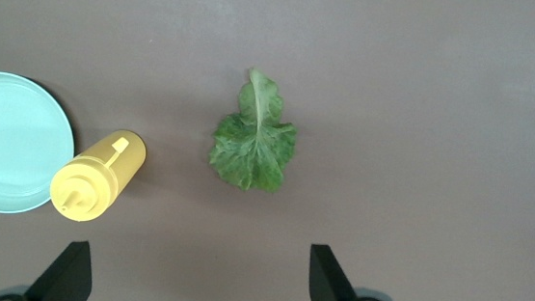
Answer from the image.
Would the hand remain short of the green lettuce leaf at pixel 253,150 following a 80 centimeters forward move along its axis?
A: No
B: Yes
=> A
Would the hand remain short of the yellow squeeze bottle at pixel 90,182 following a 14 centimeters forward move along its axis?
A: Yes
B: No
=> A
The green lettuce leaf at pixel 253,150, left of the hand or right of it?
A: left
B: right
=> B
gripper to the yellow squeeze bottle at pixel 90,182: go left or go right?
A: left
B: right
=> A
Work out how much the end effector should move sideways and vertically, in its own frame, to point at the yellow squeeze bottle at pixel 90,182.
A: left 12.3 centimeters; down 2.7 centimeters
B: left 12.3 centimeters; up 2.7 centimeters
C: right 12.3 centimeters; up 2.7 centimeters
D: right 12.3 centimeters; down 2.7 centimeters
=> A
